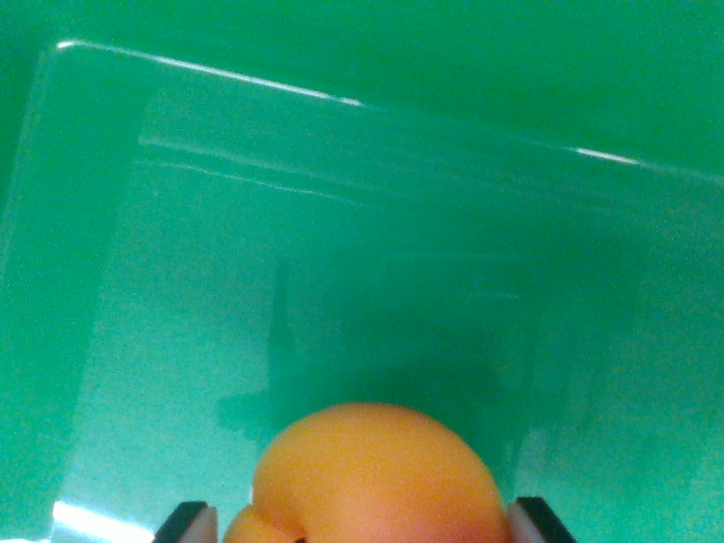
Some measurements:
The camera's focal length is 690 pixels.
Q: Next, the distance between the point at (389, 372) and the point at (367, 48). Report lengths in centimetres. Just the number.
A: 8.3
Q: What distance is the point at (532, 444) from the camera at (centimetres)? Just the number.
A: 18.4
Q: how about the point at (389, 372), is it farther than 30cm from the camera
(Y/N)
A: N
